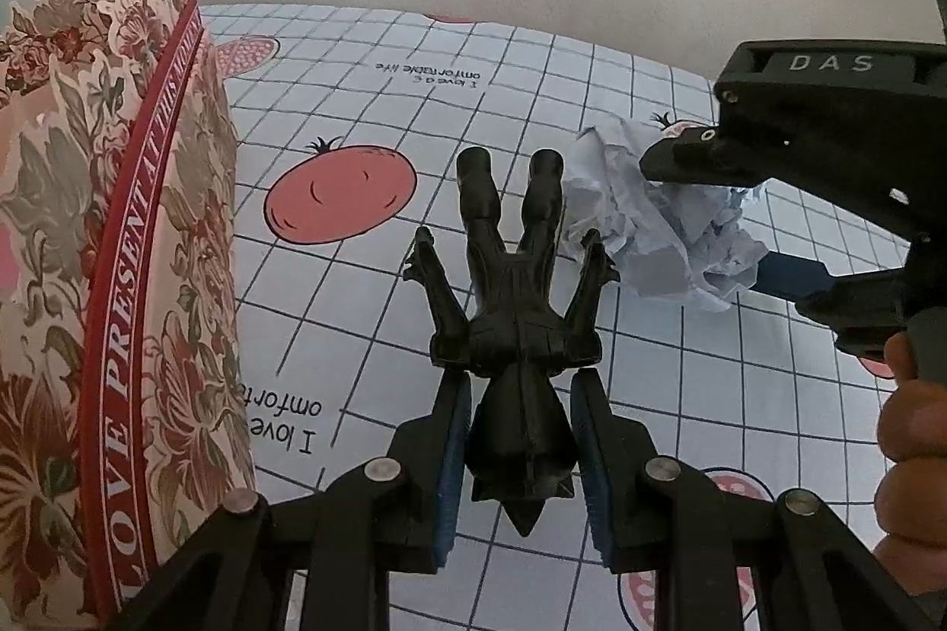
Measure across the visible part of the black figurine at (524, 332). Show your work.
True size: about 4.5 cm
Endpoints: (433, 361), (596, 310)
Size in the image = sqrt((596 - 433)^2 + (361 - 310)^2) = 171 px
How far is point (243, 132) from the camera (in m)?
0.223
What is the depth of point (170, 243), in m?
0.103
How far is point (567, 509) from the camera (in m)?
0.139
